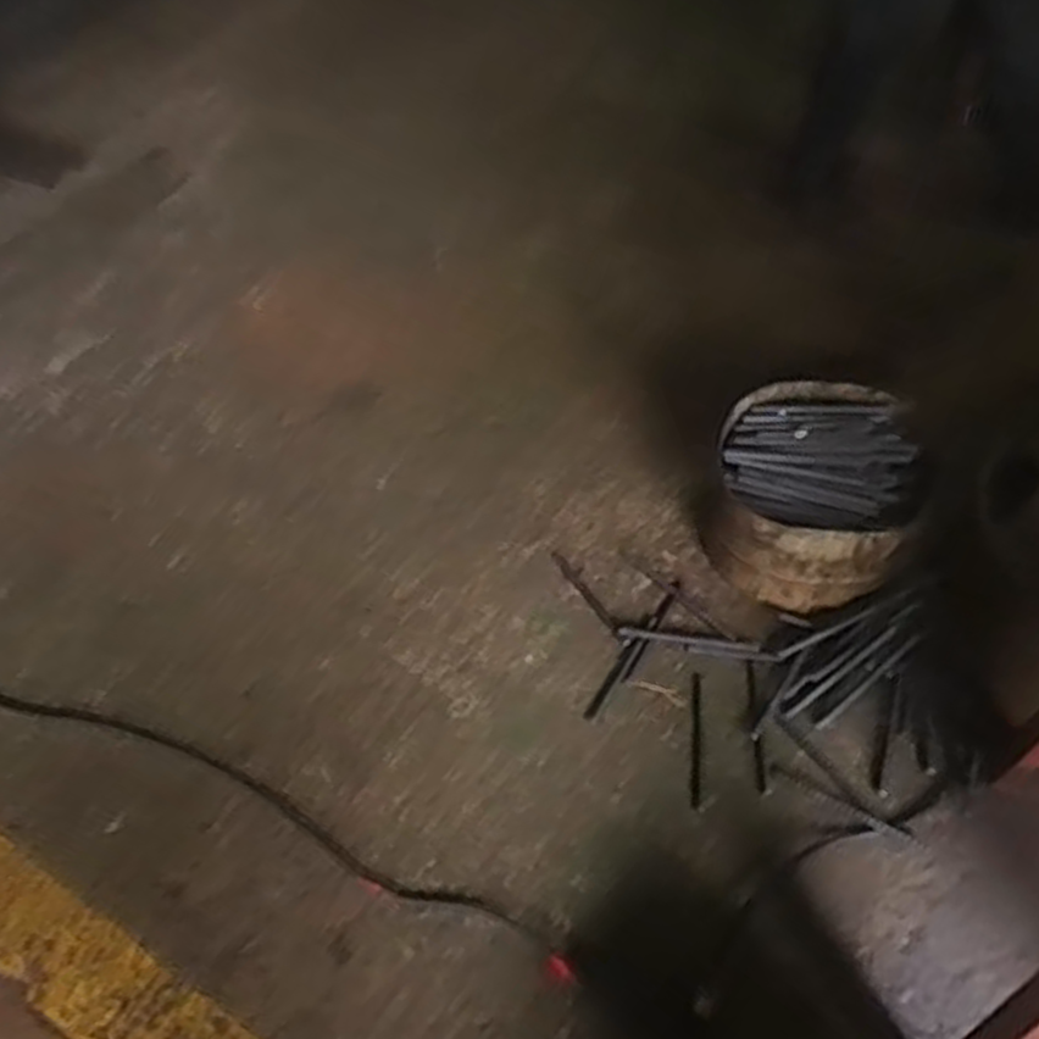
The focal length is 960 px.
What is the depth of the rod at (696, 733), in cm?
118.7
